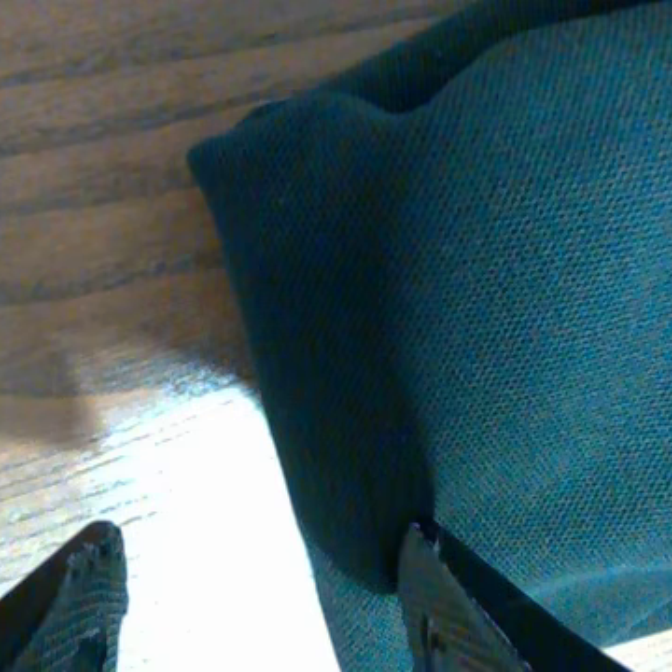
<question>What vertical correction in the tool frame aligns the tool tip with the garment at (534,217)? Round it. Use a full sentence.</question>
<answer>According to the wrist camera, the garment at (534,217) sits relative to the claw's center line at 2 inches up.</answer>
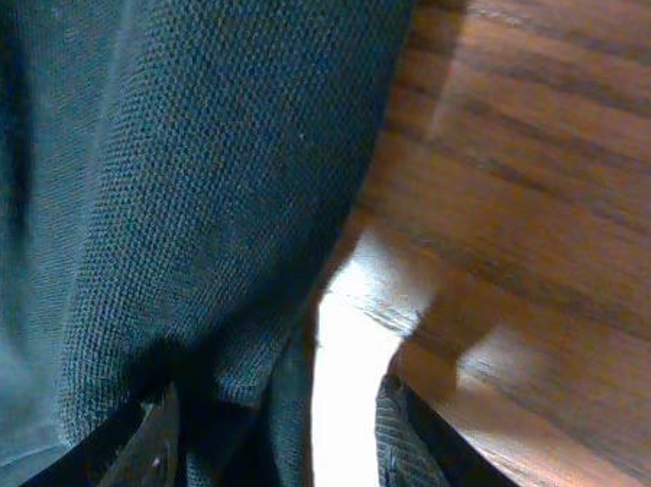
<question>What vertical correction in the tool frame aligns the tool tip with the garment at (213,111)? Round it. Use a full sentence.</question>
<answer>According to the wrist camera, the garment at (213,111) sits relative to the claw's center line at 2 inches up.</answer>
